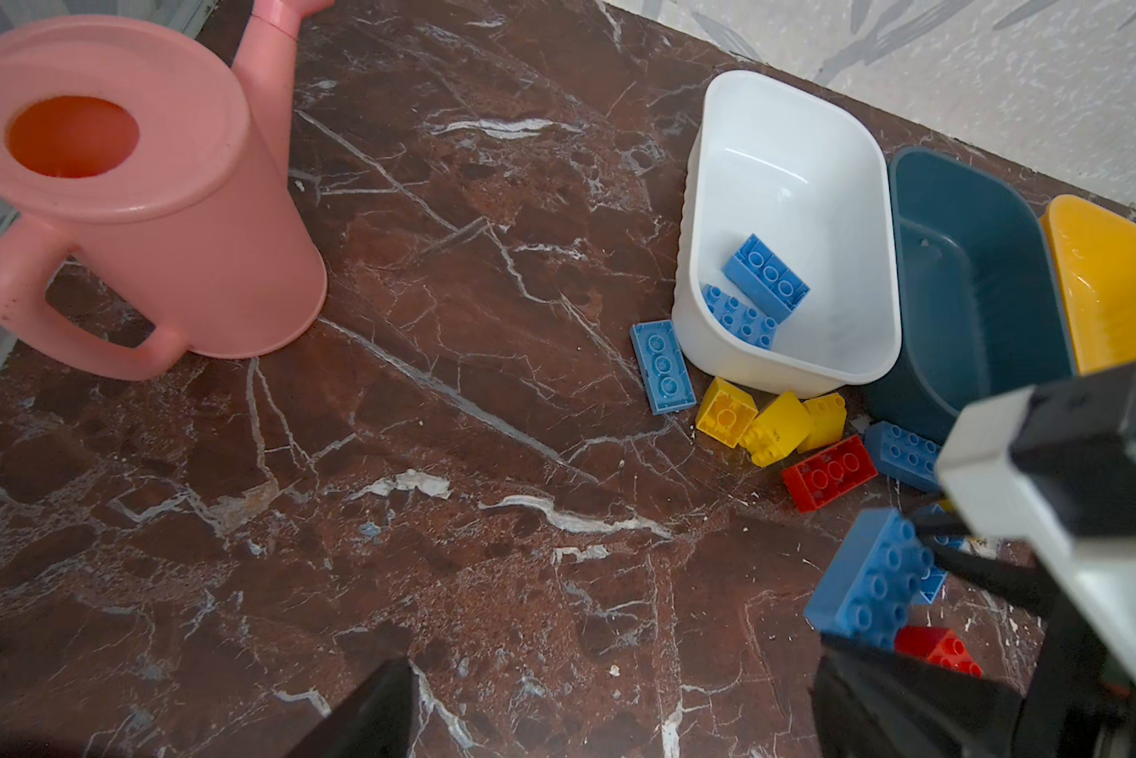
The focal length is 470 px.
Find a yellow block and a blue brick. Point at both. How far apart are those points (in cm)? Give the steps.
Yellow block: pixel (728, 409), depth ≈ 32.9 cm
Blue brick: pixel (667, 383), depth ≈ 34.1 cm
Offset across the image ≈ 4.5 cm
Depth offset = 34.1 - 32.9 = 1.2 cm
Total distance = sqrt(offset across the image^2 + depth offset^2) = sqrt(4.5^2 + 1.2^2) = 4.7 cm
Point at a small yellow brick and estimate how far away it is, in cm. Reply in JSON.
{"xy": [826, 409], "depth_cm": 34.2}
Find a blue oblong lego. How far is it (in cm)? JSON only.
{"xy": [905, 456], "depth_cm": 36.1}
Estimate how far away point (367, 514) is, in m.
0.27
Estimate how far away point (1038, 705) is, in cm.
14.0
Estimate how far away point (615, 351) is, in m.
0.35
